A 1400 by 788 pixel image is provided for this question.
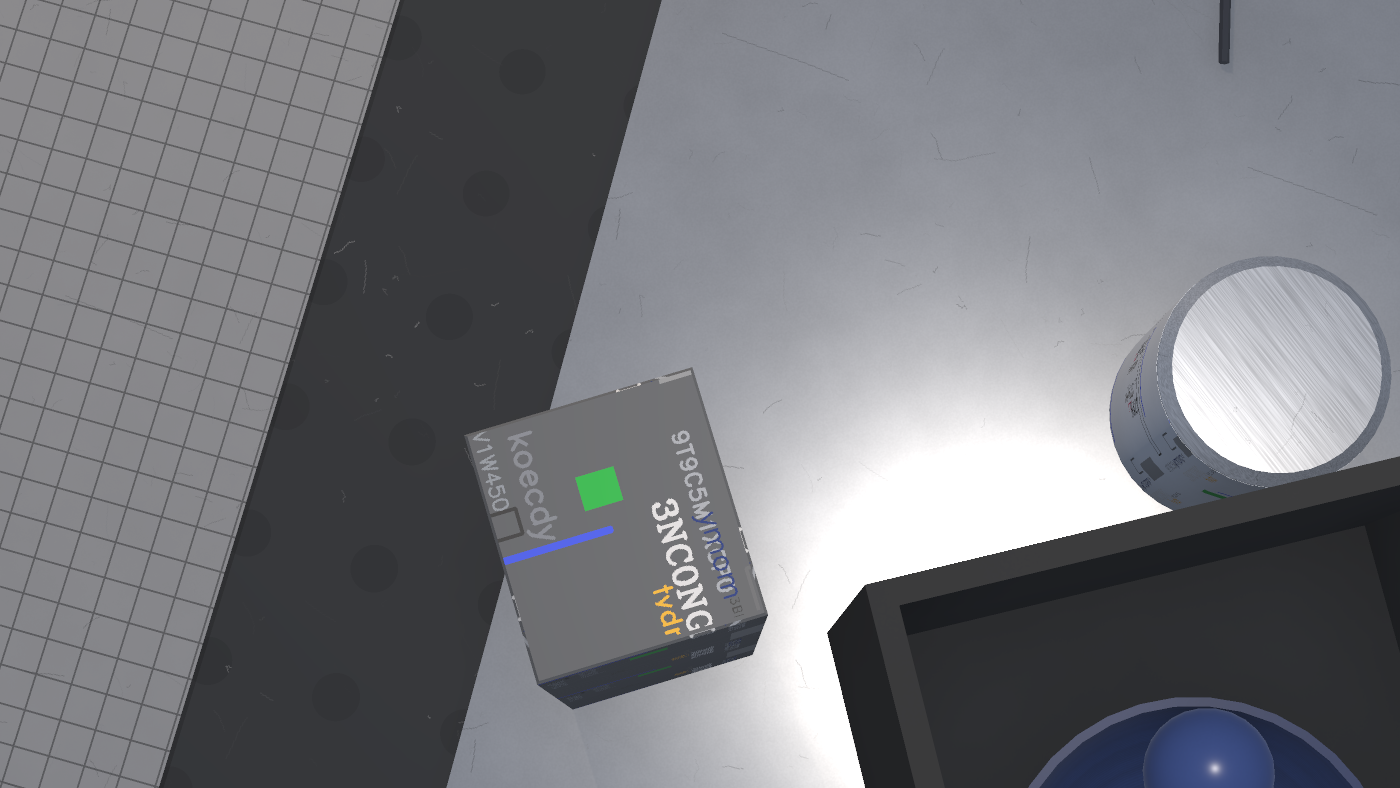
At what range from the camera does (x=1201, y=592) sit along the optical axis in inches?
37.66

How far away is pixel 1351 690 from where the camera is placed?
3.122 feet

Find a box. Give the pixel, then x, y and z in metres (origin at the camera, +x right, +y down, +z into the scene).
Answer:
[619, 540], at (-0.022, 0.040, 0.746)

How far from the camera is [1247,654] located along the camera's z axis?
95.3cm

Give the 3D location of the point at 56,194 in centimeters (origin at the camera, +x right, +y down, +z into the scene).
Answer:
(-40.4, -12.5, 171.7)

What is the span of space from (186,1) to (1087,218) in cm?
90.7

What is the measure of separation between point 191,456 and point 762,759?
2.690ft

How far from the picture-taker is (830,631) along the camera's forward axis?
93.6 cm

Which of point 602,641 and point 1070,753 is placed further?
point 1070,753

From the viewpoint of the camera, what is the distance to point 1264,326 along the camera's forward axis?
33.92 inches

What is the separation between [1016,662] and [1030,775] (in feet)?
0.129

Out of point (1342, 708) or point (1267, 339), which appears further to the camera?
point (1342, 708)

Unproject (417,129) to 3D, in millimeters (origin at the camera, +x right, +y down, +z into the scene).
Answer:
(-102, -95, 985)

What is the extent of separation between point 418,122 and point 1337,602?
368 millimetres

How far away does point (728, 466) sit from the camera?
0.966 m

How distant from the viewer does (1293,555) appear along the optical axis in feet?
3.144

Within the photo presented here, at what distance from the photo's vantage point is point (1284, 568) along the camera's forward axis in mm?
958
